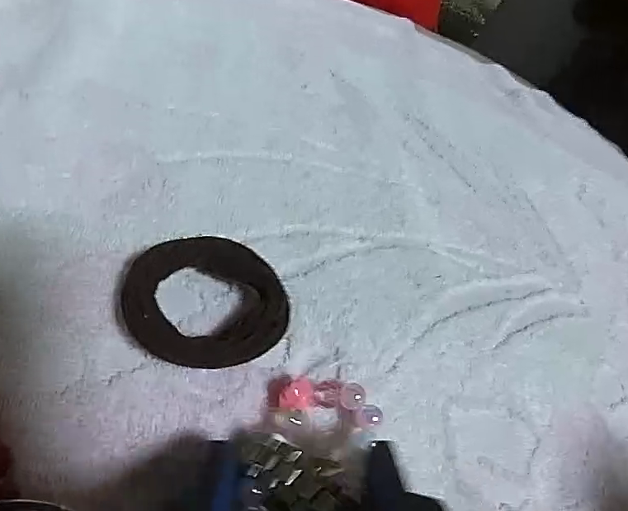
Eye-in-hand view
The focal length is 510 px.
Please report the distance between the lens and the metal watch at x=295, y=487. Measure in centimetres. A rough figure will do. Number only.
11
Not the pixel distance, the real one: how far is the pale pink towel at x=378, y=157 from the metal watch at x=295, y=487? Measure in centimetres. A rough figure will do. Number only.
18
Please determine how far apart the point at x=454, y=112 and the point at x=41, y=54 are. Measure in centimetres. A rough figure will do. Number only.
27
